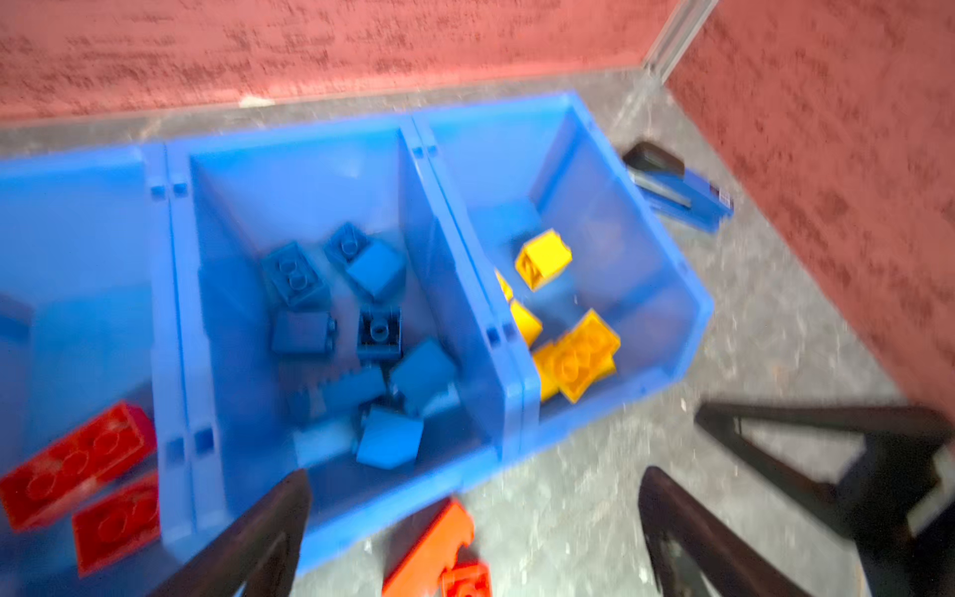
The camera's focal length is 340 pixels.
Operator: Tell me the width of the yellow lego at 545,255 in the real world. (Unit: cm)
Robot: 4.9 cm.
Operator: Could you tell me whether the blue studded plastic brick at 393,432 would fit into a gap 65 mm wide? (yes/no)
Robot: Yes.
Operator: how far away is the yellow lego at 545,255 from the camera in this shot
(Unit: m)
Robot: 0.314 m.
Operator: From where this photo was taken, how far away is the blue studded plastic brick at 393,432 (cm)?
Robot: 23.1 cm.
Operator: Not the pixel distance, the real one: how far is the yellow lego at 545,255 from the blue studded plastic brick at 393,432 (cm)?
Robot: 19.3 cm.
